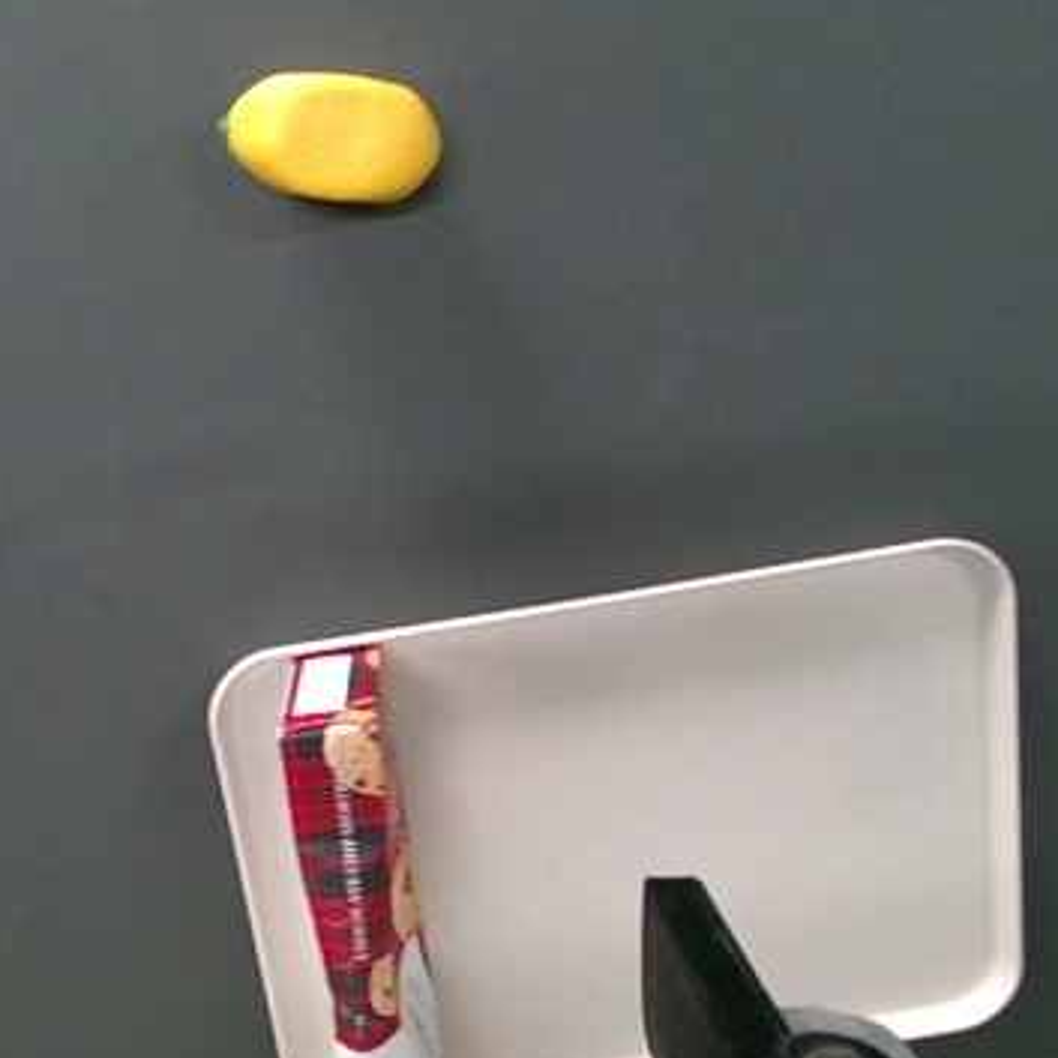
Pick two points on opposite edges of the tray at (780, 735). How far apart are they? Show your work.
Physical size ≈ 37.9 cm
Opposite edges: (247, 901), (1016, 776)
Size in pixels = √((1016 − 247)² + (901 − 776)²) = 779 px
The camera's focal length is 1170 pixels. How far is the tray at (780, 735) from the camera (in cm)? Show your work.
Distance = focal length × physical size / size in pixels = 1170 × 37.9 / 779 = 56.9 cm
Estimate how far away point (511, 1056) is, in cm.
59.1
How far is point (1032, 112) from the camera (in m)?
0.495
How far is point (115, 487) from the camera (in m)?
0.516
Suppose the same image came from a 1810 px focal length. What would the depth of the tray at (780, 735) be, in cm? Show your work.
Distance = focal length × physical size / size in pixels = 1810 × 37.9 / 779 = 88.1 cm
